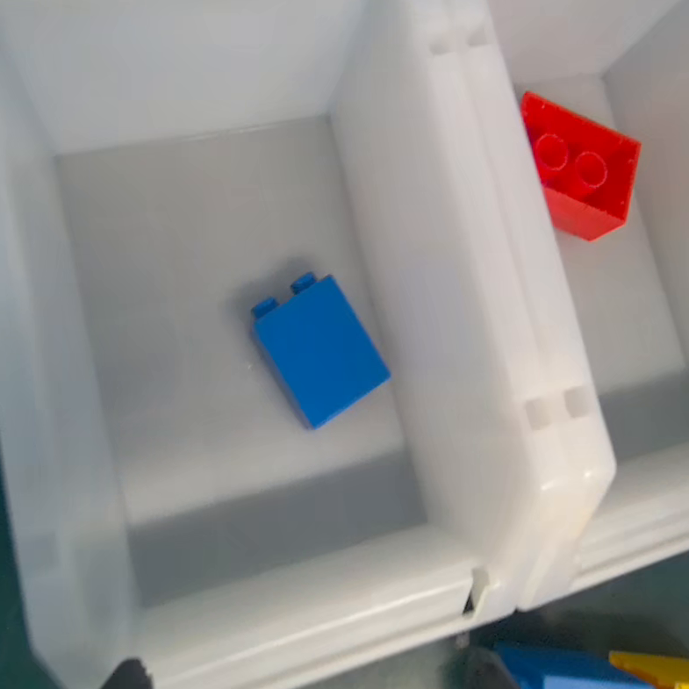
[request] Does a tool sliding straight from the red lego at (587, 155) to the narrow blue lego at (318, 346) move toward the image's left edge?
[reply] yes
[request] If the narrow blue lego at (318, 346) slid into the red lego at (587, 155), which way would the red lego at (587, 155) get knocked from the camera's view, right or left?
[reply] right
